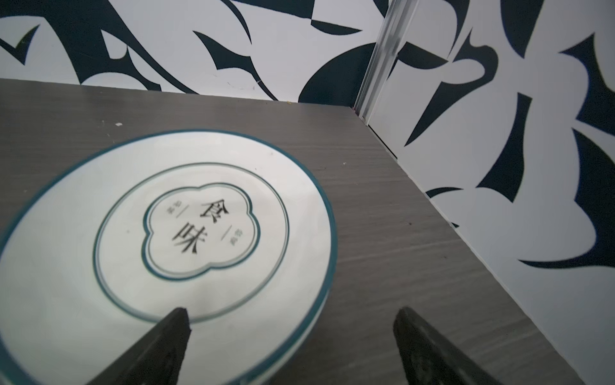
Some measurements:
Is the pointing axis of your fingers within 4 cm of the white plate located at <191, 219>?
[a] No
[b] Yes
[a]
